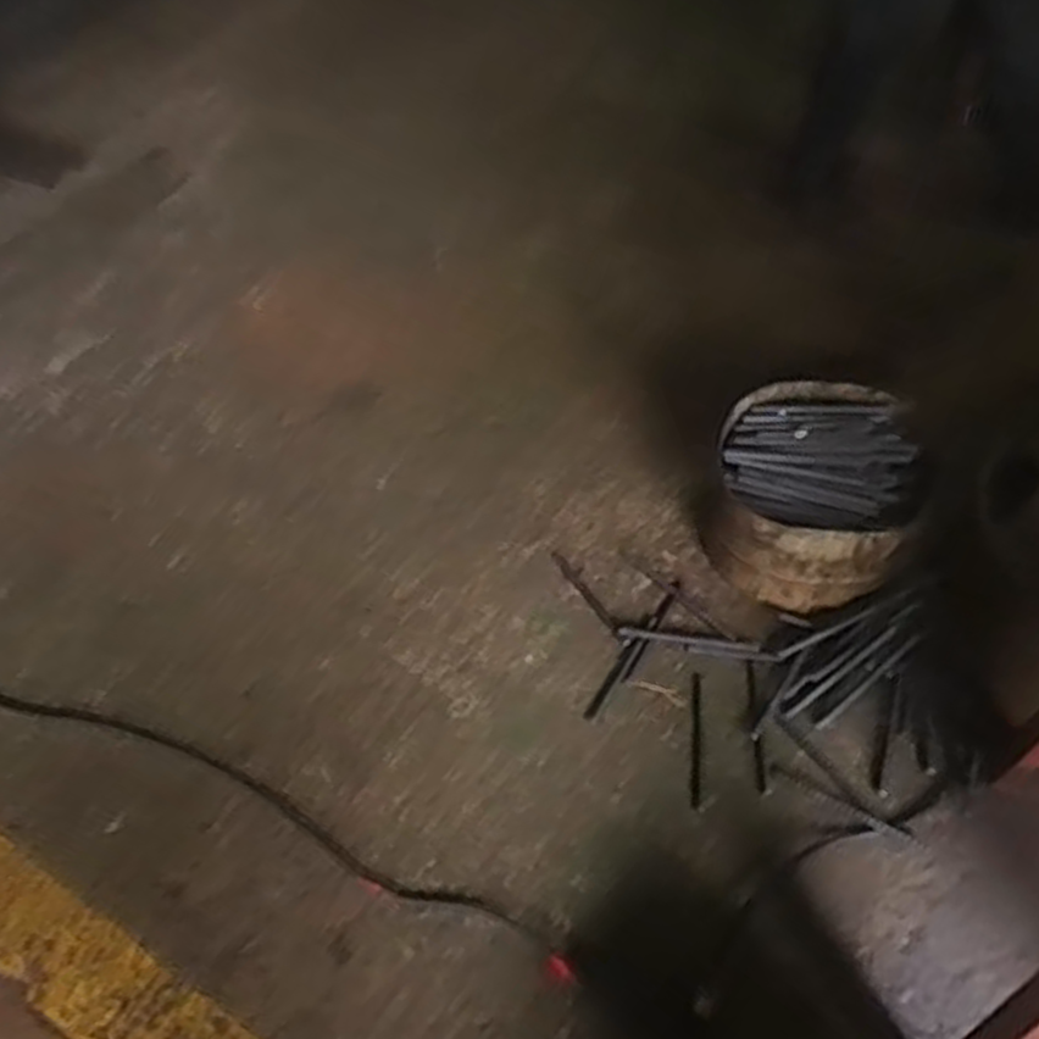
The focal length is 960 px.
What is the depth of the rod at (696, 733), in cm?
118.7
